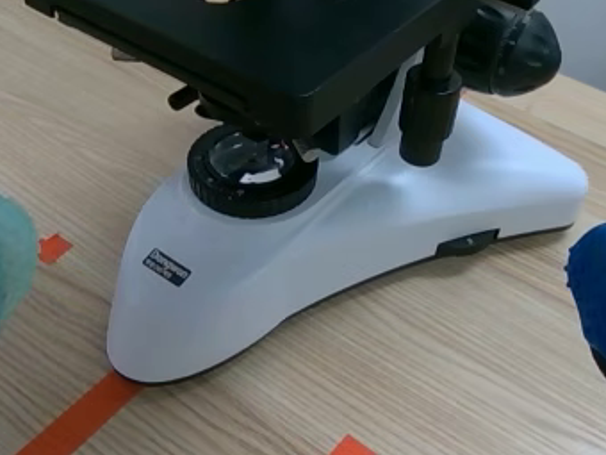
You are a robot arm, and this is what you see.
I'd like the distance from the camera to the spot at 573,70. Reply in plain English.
In camera coordinates, the spot at 573,70 has a depth of 1.421 m.
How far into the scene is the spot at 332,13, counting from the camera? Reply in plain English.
The z-distance from the camera to the spot at 332,13 is 0.255 m.
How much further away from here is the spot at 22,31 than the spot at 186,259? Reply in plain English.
Taking the spot at 186,259 as the reference, the spot at 22,31 is farther away by 0.249 m.
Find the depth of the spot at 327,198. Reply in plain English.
The image puts the spot at 327,198 at a depth of 0.355 m.
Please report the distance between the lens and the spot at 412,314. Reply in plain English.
In this image, the depth of the spot at 412,314 is roughly 0.392 m.
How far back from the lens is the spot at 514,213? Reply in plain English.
The distance between the lens and the spot at 514,213 is 0.410 m.
